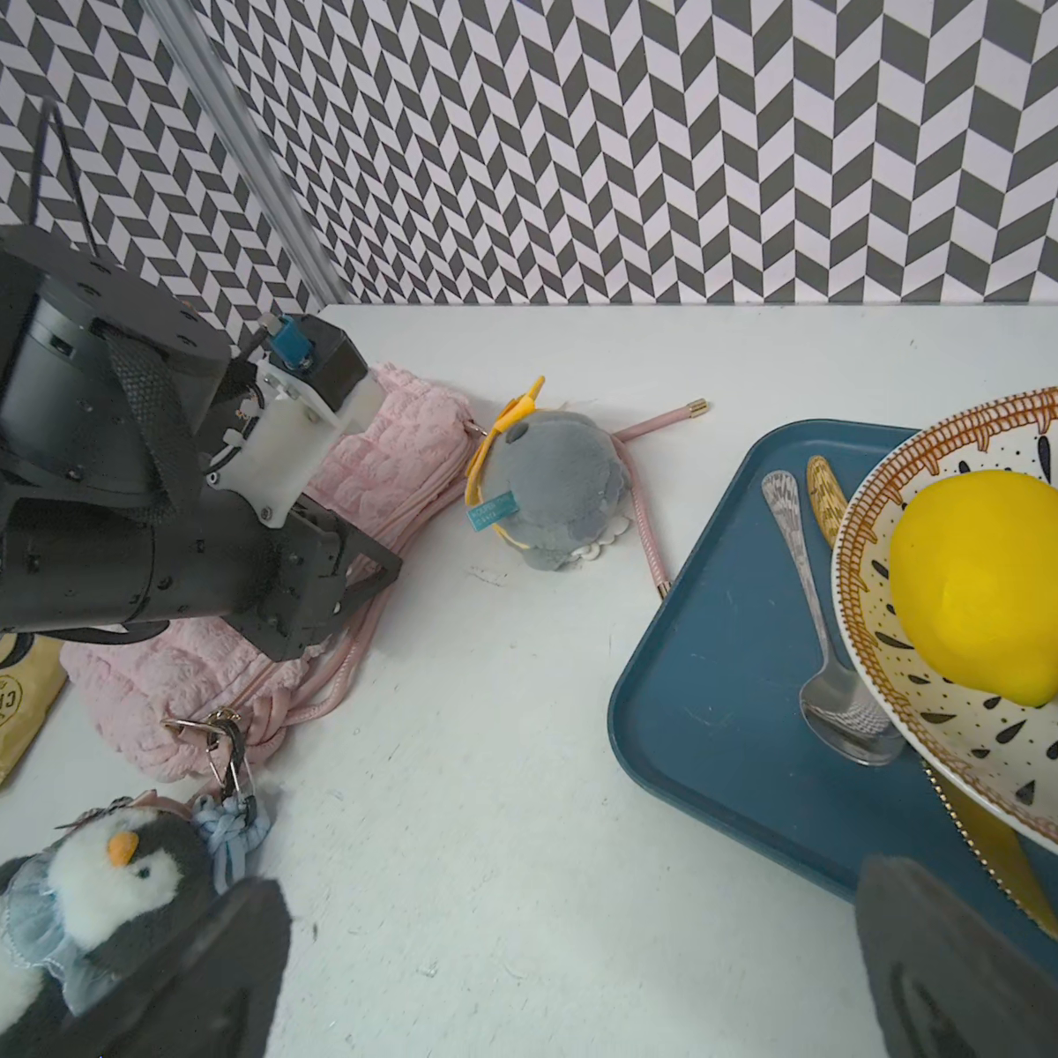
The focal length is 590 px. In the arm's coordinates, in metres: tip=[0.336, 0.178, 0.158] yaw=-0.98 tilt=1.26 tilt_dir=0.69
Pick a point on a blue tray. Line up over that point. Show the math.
Blue tray: at (696, 642)
Spot straight below the gripper: (656, 1034)
Gap right in the image ≈ 0.041 m
Gap up in the image ≈ 0.138 m
Image right, in the arm's axes = (cos(yaw), sin(yaw)) = (cos(-0.98), sin(-0.98)) = (0.557, -0.830)
Image up, in the arm's axes = (-sin(yaw), cos(yaw)) = (0.830, 0.557)
Move = gap right × image right + gap up × image up = 0.041 × (0.557, -0.830) + 0.138 × (0.830, 0.557) = (0.137, 0.043) m
New position = tip + move = (0.336, 0.178) + (0.137, 0.043) = (0.473, 0.221) m
Length of the move = √(0.137² + 0.043²) = 0.144 m
Lined up already (within 0.02 m)? 0.144 ≥ 0.02, so no
